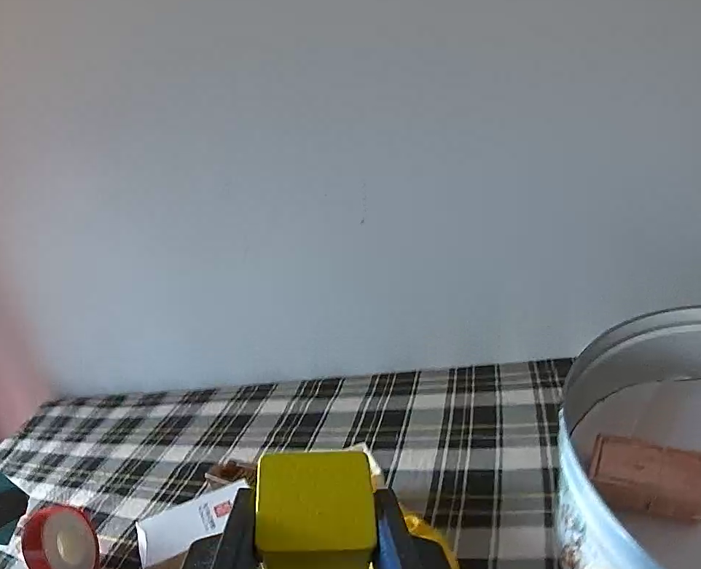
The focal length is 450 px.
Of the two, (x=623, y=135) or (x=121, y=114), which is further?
(x=121, y=114)

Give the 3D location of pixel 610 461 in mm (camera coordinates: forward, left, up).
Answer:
(200, -144, -86)

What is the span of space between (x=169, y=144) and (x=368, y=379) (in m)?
0.288

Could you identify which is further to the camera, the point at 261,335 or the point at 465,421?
the point at 261,335

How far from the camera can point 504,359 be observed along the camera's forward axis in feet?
1.224

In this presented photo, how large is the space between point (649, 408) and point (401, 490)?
0.180m

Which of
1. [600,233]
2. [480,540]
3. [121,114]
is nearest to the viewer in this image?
[480,540]

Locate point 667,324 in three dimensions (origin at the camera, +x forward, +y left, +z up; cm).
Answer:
(25.9, -22.5, -1.4)

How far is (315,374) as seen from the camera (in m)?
0.423

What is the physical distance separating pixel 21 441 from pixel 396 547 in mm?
574

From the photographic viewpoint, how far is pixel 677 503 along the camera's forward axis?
16.8 centimetres

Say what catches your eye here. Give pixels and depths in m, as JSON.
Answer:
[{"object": "teal block", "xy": [4, 485], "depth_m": 0.176}, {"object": "brown block", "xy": [650, 479], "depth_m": 0.180}, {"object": "yellow block", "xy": [314, 505], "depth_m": 0.098}, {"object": "red tape roll", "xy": [60, 544], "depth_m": 0.196}]

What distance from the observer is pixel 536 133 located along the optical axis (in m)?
0.311

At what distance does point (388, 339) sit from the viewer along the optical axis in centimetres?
39.5

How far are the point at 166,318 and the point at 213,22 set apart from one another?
305 mm

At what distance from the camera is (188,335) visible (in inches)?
17.60

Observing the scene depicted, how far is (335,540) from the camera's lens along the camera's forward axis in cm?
9.1

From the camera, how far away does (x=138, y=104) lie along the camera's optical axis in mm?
376
